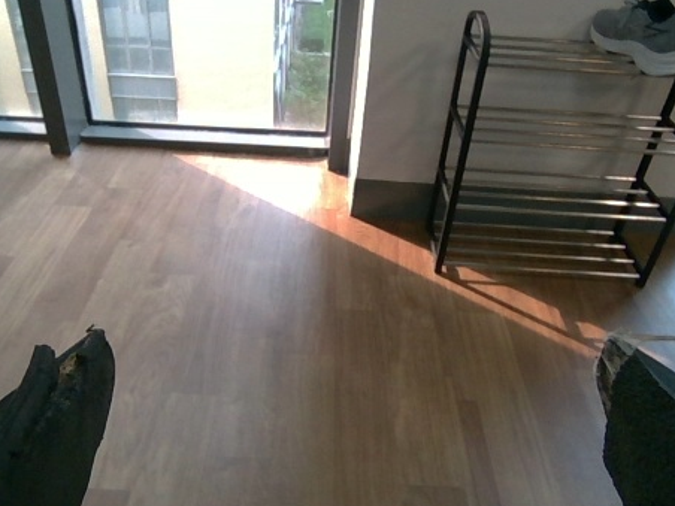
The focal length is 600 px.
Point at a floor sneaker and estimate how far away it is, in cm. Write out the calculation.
Position in the image: (650, 32)
Edges: (639, 66), (649, 2)
Apparent size = sqrt((649 - 639)^2 + (66 - 2)^2) = 65 px
True size: about 11.5 cm
Depth = focal length * true size / apparent size = 600 * 11.5 / 65 = 106.2 cm
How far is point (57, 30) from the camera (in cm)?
154.5
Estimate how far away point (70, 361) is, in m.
0.088
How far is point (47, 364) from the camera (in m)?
0.084
